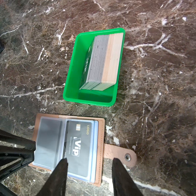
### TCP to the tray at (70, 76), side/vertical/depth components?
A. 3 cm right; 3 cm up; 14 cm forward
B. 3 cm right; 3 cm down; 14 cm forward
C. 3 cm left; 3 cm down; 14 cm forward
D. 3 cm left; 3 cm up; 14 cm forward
D

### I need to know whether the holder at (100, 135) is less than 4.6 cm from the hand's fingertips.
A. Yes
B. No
B

